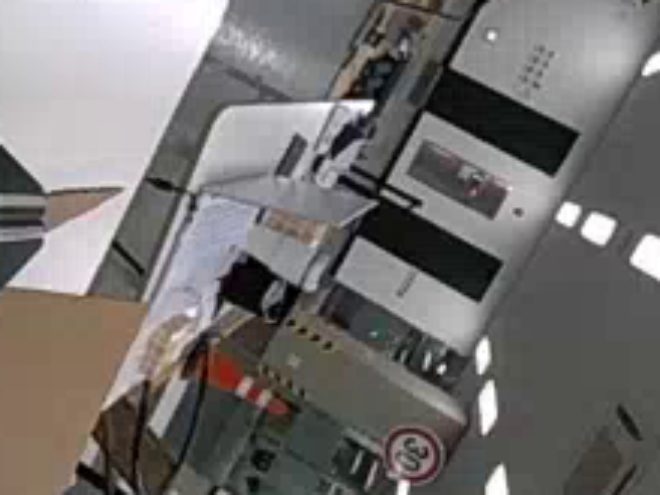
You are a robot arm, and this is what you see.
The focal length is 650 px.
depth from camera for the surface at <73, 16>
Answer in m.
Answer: 0.385 meters
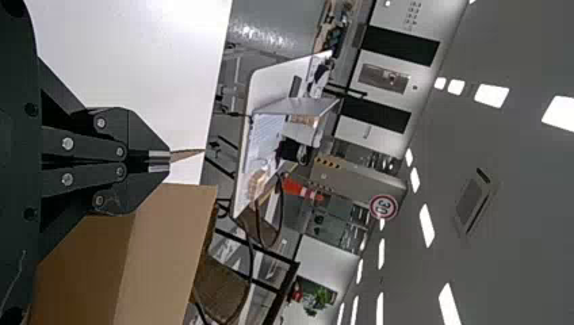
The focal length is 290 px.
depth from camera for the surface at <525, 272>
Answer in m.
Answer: 2.469 meters
